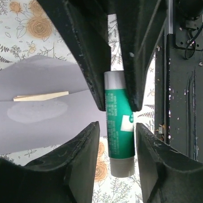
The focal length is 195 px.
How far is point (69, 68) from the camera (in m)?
0.367
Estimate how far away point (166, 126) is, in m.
0.409
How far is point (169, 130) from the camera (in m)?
0.403
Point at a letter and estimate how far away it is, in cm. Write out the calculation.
Location: (39, 97)
Opposite edges: (13, 100), (68, 94)
Size in pixels = sqrt((68 - 13)^2 + (100 - 94)^2) = 55 px
Physical size ≈ 9.5 cm
Distance = focal length * physical size / size in pixels = 195 * 9.5 / 55 = 33.7 cm
